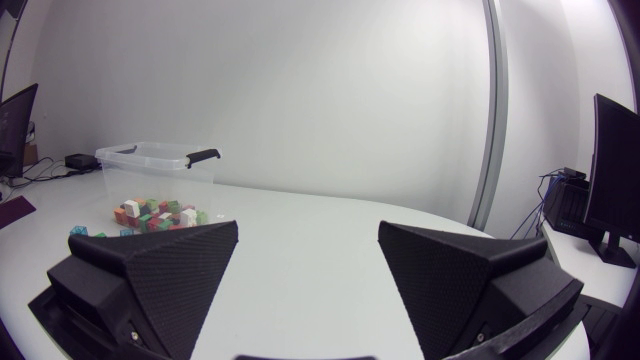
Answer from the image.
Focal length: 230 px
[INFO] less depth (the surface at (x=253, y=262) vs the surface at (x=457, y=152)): the surface at (x=253, y=262)
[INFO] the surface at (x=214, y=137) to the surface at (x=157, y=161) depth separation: 18.9 inches
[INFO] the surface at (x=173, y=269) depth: 2.1 inches
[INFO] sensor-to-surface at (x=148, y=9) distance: 26.4 inches
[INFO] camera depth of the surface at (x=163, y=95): 30.0 inches
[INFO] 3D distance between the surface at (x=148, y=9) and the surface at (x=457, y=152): 60.4 inches
